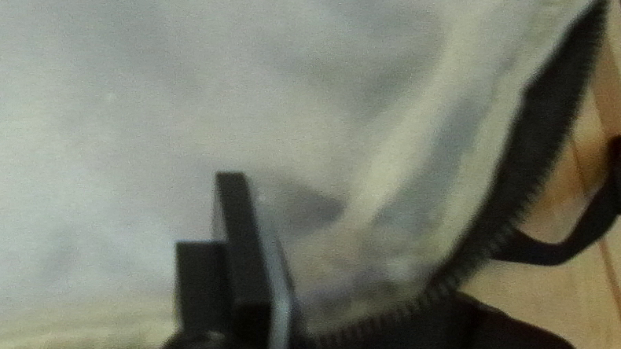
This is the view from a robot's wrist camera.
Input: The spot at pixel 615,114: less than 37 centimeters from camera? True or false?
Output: false
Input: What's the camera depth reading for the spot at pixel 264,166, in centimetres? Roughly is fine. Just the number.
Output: 23
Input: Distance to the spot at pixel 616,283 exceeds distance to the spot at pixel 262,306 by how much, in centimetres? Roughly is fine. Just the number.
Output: 37
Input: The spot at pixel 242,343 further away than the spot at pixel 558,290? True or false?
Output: false
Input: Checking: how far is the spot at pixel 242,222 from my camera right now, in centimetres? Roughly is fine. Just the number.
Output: 13
